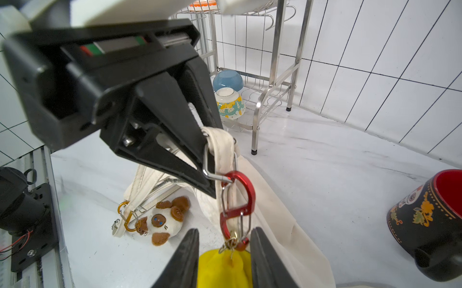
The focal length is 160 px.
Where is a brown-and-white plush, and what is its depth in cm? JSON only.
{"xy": [162, 222], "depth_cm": 28.9}
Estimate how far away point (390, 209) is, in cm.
31.9
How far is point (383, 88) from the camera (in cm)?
41.1
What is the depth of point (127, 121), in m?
0.08
